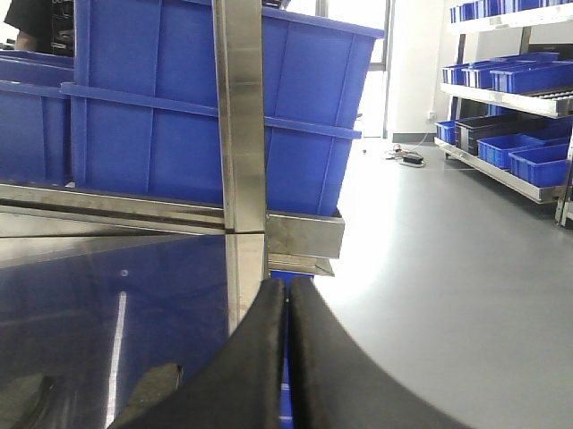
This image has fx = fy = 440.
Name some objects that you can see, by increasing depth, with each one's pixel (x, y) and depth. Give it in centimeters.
- metal shelving rack: [259, 240]; 63.8 cm
- blue plastic bin: [316, 68]; 69.7 cm
- blue plastic bin: [122, 142]; 71.6 cm
- blue plastic bin: [35, 115]; 73.0 cm
- blue plastic bin: [542, 167]; 308.9 cm

